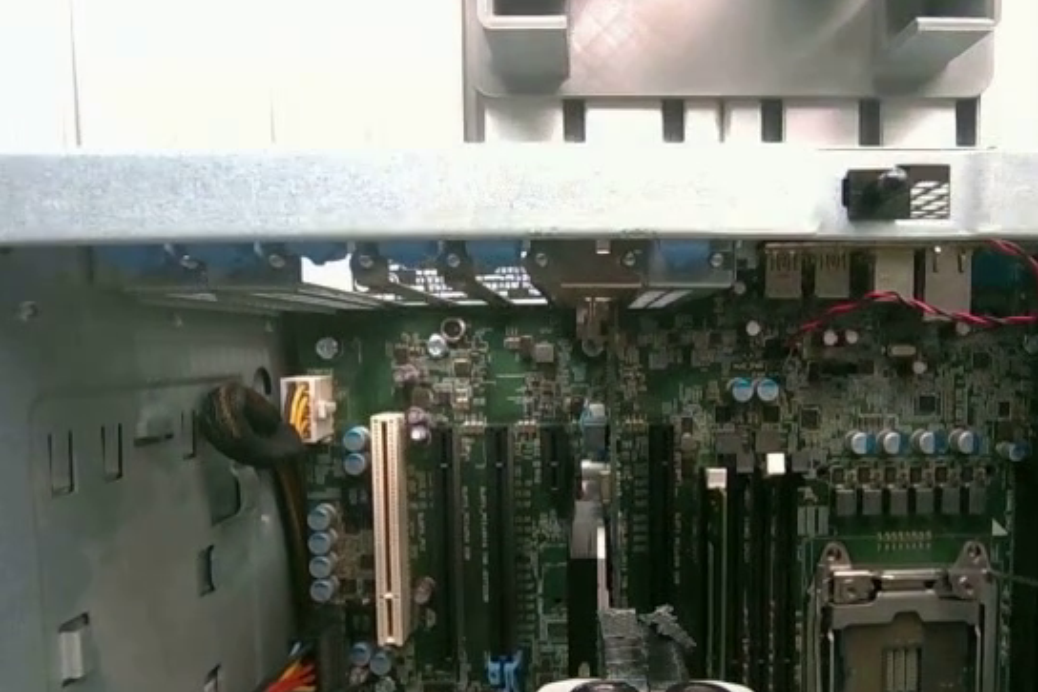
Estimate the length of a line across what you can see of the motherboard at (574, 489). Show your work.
Physical span ≈ 27.4 cm
Edges: (309, 485), (1014, 498)
Apparent span = √((1014 - 309)² + (498 - 485)²) = 705 px
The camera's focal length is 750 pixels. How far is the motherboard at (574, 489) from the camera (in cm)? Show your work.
Depth = focal length × physical span / apparent span = 750 × 27.4 / 705 = 29.1 cm
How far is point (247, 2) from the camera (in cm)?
28.9
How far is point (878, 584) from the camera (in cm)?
29.0
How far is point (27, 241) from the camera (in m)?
0.133
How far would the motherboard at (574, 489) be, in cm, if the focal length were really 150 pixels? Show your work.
Depth = focal length × physical span / apparent span = 150 × 27.4 / 705 = 5.8 cm
